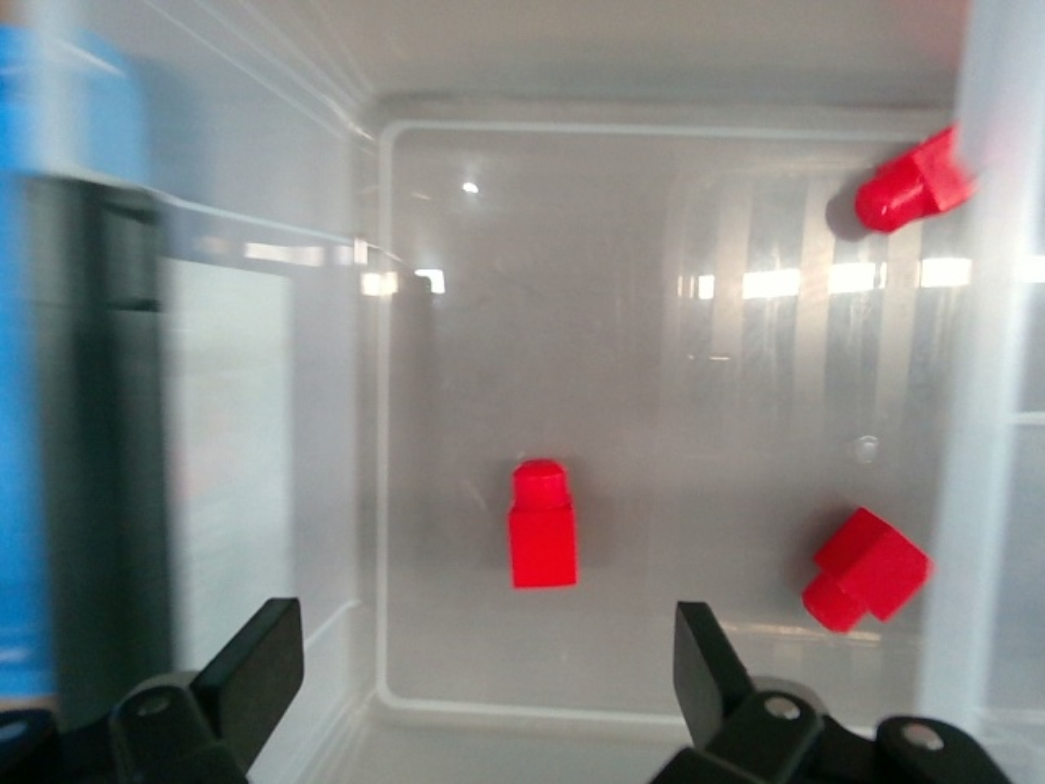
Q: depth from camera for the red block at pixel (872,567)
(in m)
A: 0.29
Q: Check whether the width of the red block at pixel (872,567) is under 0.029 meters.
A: Nope.
